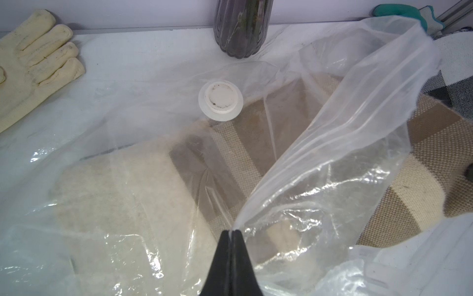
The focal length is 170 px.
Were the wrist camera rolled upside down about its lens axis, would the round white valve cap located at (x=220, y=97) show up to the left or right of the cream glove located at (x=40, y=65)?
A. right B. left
B.

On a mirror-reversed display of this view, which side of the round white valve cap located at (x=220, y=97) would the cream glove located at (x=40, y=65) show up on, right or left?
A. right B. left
A.

